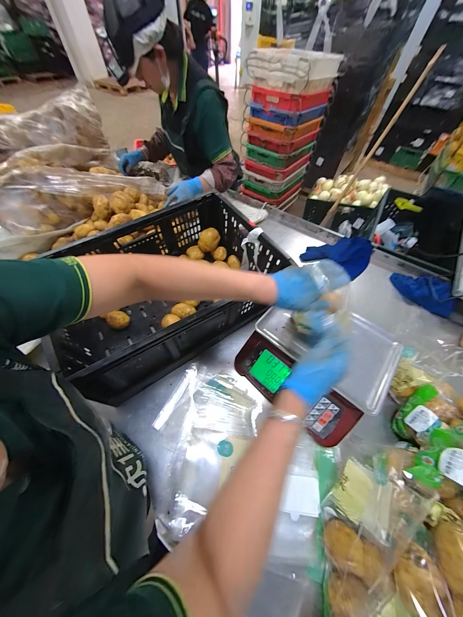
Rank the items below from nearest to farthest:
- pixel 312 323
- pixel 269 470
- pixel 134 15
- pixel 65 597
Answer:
1. pixel 65 597
2. pixel 269 470
3. pixel 312 323
4. pixel 134 15

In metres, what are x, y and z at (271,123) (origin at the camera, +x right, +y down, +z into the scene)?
(0.281, -1.297, 1.377)

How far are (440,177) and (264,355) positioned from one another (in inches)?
57.83

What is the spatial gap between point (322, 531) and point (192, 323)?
1.673 feet

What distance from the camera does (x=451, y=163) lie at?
1.022m

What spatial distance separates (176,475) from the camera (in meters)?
0.456

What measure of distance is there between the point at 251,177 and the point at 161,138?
2.788ft

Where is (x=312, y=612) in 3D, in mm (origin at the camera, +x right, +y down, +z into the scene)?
(149, 562, 363)

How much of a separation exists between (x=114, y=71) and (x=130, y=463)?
46.69 inches

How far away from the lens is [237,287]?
13.21 inches

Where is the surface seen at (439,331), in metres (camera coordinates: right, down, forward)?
(0.734, 0.080, 0.693)

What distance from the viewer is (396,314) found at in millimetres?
764

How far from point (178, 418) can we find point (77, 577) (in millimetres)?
356

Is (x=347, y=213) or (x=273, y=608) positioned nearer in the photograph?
(x=273, y=608)

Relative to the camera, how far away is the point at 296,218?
95.3 centimetres

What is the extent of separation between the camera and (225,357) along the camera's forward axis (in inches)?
24.17

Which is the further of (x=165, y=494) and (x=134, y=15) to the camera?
(x=134, y=15)

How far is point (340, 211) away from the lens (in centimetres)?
149.9

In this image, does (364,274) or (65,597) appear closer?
(65,597)

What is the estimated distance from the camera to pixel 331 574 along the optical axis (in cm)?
36.3

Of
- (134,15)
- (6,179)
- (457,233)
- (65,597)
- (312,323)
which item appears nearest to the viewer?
(65,597)

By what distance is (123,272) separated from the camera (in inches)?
11.31

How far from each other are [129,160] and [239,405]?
129.3cm
